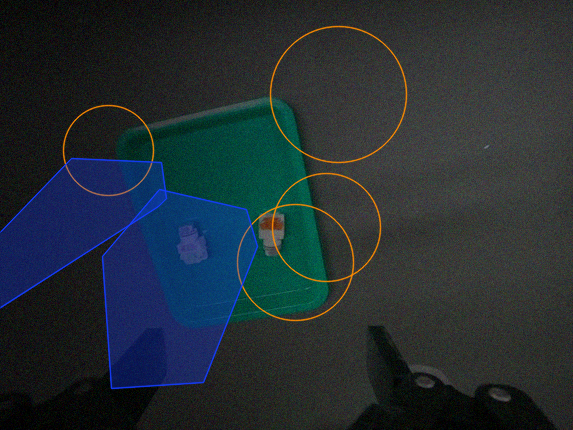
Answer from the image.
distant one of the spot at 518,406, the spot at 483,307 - the spot at 483,307
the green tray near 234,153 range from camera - 0.52 m
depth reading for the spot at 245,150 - 0.52 m
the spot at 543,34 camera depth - 0.45 m
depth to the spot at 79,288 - 0.60 m
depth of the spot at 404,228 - 0.54 m
